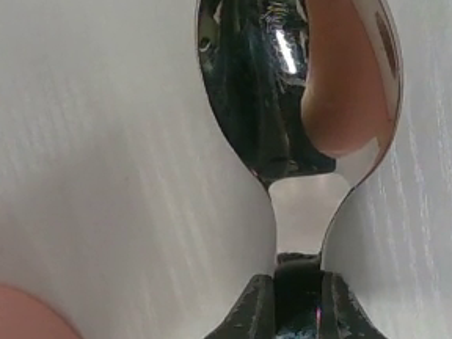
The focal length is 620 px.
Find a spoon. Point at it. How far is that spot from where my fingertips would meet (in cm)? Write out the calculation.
Where the fingertips would meet: pixel (299, 283), depth ≈ 14.9 cm
Spoon: pixel (295, 36), depth ≈ 11.2 cm
Ahead = object depth − fingertip depth = 11.2 − 14.9 = -3.7 cm
Right of the fingertips ≈ 0.0 cm
Down from the fingertips ≈ -5.0 cm
Distance = √(ahead² + right² + down²) = √((-3.7)² + 0.0² + (-5.0)²) = 6.2 cm
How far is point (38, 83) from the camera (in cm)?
14.2
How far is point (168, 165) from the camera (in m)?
0.146
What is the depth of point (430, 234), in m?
0.144
